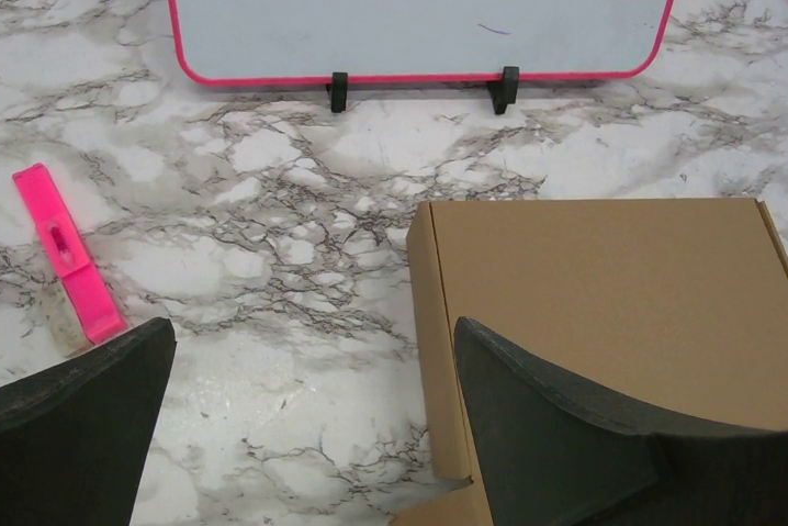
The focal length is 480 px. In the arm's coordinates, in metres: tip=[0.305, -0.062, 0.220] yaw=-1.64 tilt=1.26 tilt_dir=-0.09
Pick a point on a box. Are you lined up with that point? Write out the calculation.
Box: pixel (640, 289)
Where the gripper would land if it went straight down: (305, 403)
Error right in the image ≈ 0.225 m
Error up in the image ≈ 0.068 m
Image right, in the arm's axes = (cos(yaw), sin(yaw)) = (cos(-1.64), sin(-1.64)) = (-0.069, -0.998)
Image up, in the arm's axes = (-sin(yaw), cos(yaw)) = (0.998, -0.069)
Move = error right · image right + error up · image up = 0.225 · (-0.069, -0.998) + 0.068 · (0.998, -0.069) = (0.052, -0.229) m
Goal = tip + move = (0.305, -0.062) + (0.052, -0.229) = (0.357, -0.291) m
Distance to move = √(0.052² + (-0.229)²) = 0.235 m
Lined up (within 0.02 m)? 0.235 ≥ 0.02, so no
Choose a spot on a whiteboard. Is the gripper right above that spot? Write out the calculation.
Whiteboard: pixel (251, 42)
Where the gripper would land if it went straight down: (305, 403)
Error right in the image ≈ -0.050 m
Error up in the image ≈ 0.278 m
Image right, in the arm's axes = (cos(yaw), sin(yaw)) = (cos(-1.64), sin(-1.64)) = (-0.069, -0.998)
Image up, in the arm's axes = (-sin(yaw), cos(yaw)) = (0.998, -0.069)
Move = error right · image right + error up · image up = -0.050 · (-0.069, -0.998) + 0.278 · (0.998, -0.069) = (0.281, 0.031) m
Goal = tip + move = (0.305, -0.062) + (0.281, 0.031) = (0.586, -0.031) m
Distance to move = √(0.281² + 0.031²) = 0.283 m
Lined up (within 0.02 m)? 0.283 ≥ 0.02, so no
